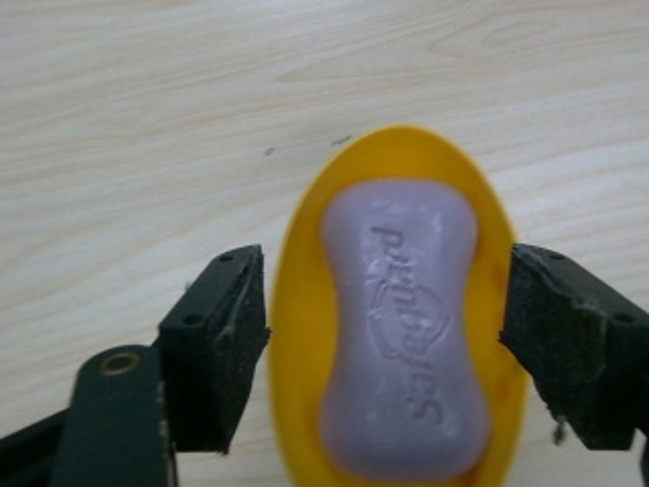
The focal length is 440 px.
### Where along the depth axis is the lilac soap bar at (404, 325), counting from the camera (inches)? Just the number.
4.9

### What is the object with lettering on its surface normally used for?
It is a bar of soap, used for washing hands or the body.

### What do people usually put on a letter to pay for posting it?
A postage stamp.

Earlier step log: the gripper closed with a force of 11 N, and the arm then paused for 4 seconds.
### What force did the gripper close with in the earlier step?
The gripper closed with a force of 11 N.

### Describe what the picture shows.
A light purple bar of soap sits in a yellow oval dish on a pale wood-grain surface, with dark gripper fingers on either side.

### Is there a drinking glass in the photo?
No, there isn't.

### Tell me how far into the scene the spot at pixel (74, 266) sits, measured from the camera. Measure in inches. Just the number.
7.9

